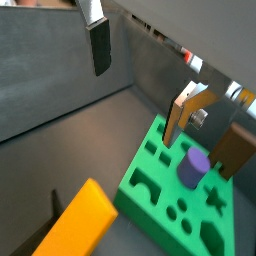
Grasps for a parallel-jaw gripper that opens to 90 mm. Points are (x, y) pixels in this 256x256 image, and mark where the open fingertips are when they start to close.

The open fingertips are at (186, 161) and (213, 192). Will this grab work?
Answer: No

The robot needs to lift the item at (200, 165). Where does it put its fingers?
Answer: [[178, 155], [204, 185]]

